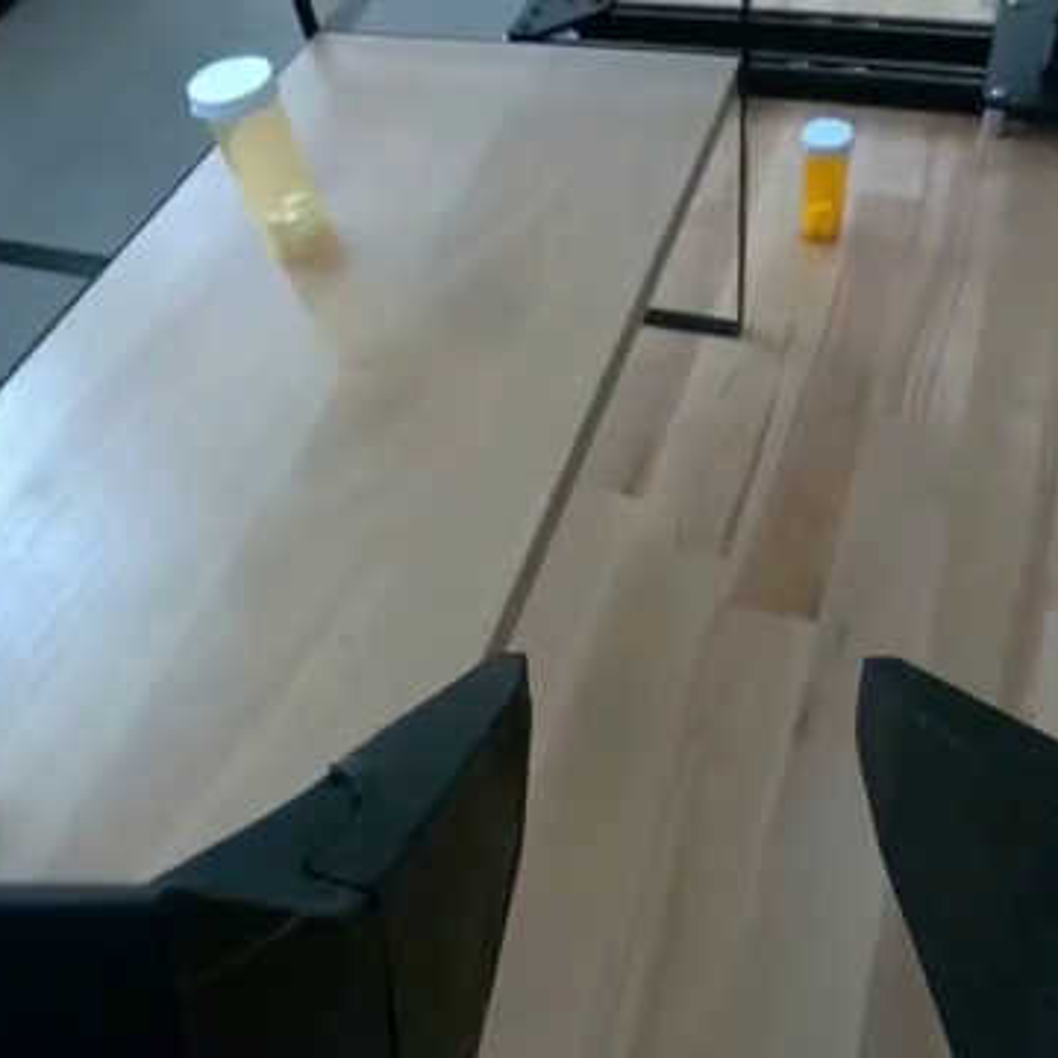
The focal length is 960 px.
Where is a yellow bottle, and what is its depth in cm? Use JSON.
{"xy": [827, 133], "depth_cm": 48.9}
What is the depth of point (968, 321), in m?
0.482
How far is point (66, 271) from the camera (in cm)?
196.6
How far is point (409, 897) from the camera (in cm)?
6.1
